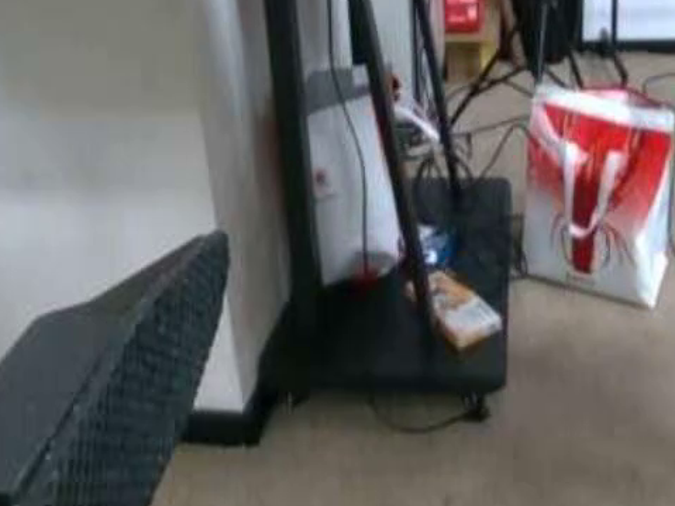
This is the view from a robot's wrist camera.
Going by depth from the camera, is the spot at <603, 28> the nearer one relative to the spot at <400, 450>?
Answer: No
Find out if the spot at <313, 145> is farther than 200 centimetres from the camera
Answer: No
I'd like the distance from the camera to the spot at <646, 229>. Reply in plain English.
Answer: Somewhere near 122.7 centimetres.
Let me know whether the spot at <341, 164> is farther from the camera than 90 centimetres.
Answer: Yes
How much distance separates the camera from the spot at <629, 247>? Reply in plain English.
Answer: 124.8 centimetres.
How far does the camera sit from the spot at <11, 165>? Reply in plain English.
Answer: Close to 105.2 centimetres.
